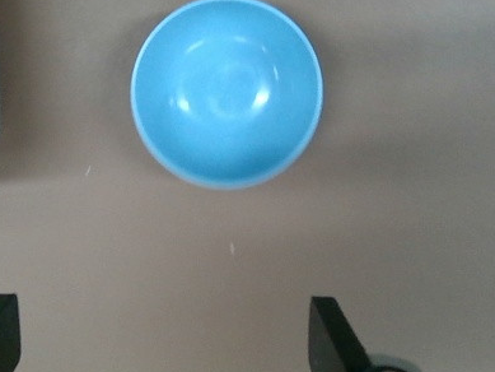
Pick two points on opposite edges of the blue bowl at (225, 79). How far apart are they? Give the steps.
Real size ~ 13.5 cm
Opposite edges: (131, 92), (322, 92)
Size in the image = 322 - 131 = 191 px
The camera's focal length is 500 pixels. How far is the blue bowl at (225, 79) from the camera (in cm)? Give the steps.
Depth = focal length * real size / size in the image = 500 * 13.5 / 191 = 35.3 cm
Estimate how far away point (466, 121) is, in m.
0.394
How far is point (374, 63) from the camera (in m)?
0.389
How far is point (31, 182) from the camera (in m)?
0.413
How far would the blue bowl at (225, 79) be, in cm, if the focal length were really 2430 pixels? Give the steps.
Depth = focal length * real size / size in the image = 2430 * 13.5 / 191 = 171.8 cm
